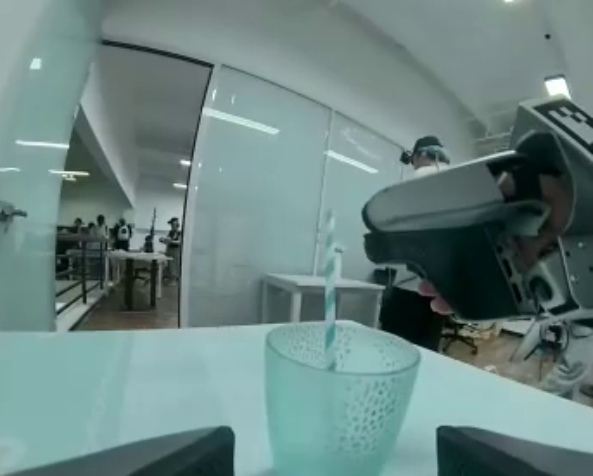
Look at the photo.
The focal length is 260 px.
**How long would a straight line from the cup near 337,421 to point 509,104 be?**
Roughly 4.43m in a straight line.

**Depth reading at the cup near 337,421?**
Maybe 0.08m.

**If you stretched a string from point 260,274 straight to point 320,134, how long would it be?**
That's roughly 1.33m.

